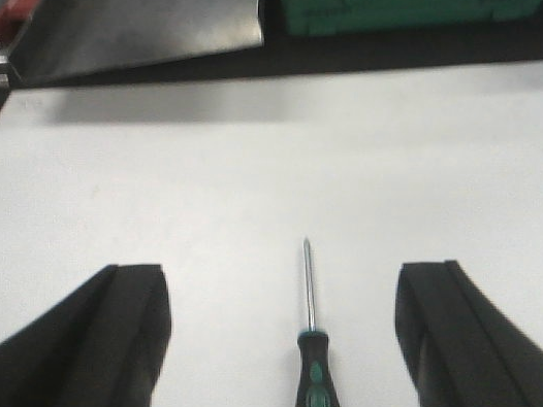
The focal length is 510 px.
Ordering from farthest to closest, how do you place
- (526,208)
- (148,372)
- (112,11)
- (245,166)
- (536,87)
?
(112,11)
(536,87)
(245,166)
(526,208)
(148,372)

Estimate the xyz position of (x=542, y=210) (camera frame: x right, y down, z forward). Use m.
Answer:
(0.269, 0.007, 0.508)

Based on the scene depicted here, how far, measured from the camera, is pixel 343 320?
0.441 m

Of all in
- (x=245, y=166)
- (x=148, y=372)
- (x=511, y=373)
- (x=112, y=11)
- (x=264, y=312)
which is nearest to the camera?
(x=511, y=373)

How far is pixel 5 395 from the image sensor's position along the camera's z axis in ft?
0.232

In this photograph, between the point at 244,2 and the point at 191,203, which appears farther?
the point at 244,2

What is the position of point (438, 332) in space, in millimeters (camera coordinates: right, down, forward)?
(29, 22, 89)

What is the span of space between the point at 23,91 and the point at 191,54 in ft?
0.860

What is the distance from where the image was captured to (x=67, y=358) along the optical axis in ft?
0.283

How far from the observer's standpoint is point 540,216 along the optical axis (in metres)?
0.504

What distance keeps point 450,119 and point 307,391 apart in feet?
1.265

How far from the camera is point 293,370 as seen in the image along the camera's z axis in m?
0.415

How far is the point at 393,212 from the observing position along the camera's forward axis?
0.517m

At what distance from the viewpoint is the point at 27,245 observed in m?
0.514

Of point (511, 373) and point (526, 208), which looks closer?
point (511, 373)

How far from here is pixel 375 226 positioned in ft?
1.665

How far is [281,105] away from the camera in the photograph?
0.642 meters

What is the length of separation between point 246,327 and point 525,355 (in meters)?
0.374

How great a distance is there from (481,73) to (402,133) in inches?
6.62

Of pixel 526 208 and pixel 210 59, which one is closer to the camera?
pixel 526 208

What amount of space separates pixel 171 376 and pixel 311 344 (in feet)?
0.381

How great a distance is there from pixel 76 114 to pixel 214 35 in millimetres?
202

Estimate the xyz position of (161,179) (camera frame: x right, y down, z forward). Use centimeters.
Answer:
(-12.1, -2.6, 56.6)
